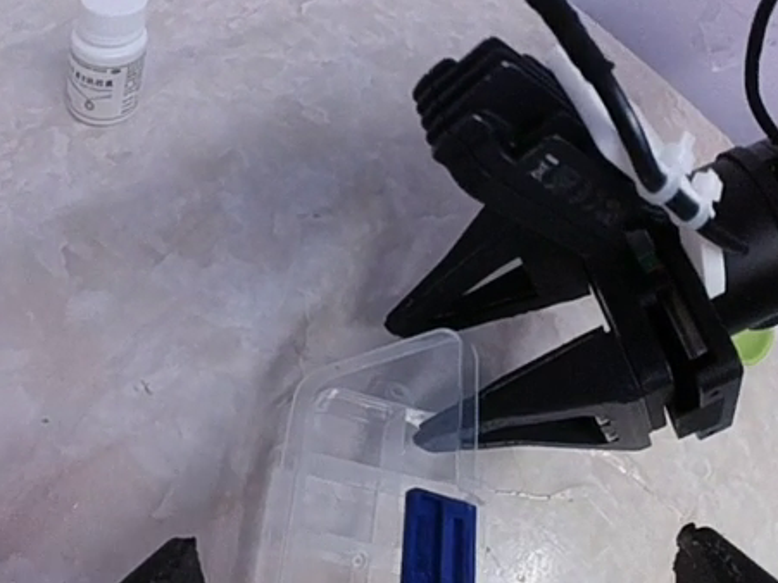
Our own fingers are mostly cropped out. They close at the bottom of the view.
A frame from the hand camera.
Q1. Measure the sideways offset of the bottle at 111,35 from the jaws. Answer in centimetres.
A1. left: 12.6

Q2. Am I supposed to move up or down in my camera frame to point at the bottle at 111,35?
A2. up

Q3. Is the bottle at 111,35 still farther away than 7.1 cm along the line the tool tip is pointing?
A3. Yes

